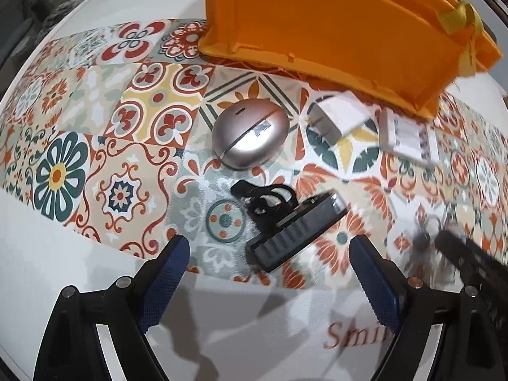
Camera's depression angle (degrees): 74
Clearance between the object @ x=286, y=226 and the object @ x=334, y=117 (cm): 5.1
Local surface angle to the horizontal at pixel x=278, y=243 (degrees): 5
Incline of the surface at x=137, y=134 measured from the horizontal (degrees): 0
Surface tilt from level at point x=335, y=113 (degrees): 1
